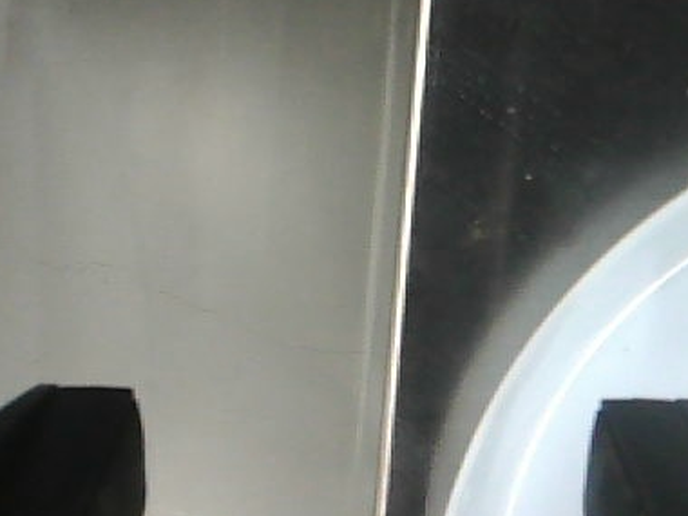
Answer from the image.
1. Would the table at [480, 95] be more than 70 millimetres from the camera in this shot? Format: JSON
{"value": true}
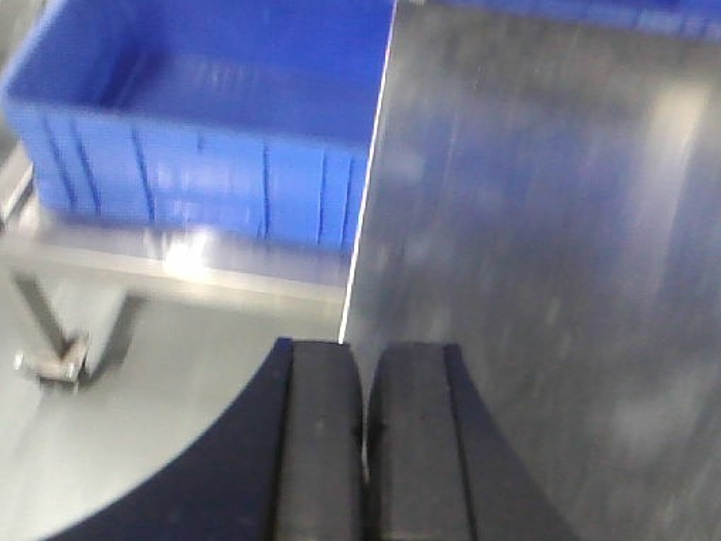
2. Would the blue crate at [193, 112] be more than 700 millimetres from the camera in this shot? Format: JSON
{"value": true}
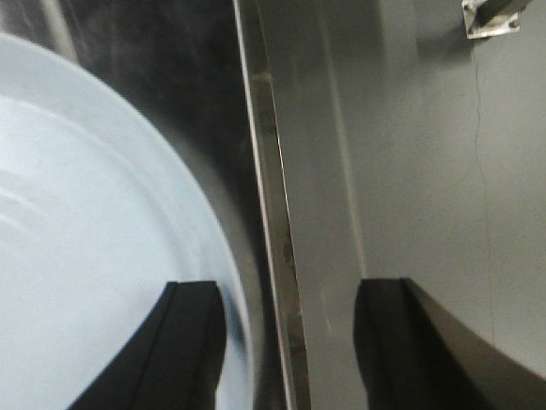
3. Would the surface at [393, 215] be more than 400 millimetres from the camera in this shot? Format: JSON
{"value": true}
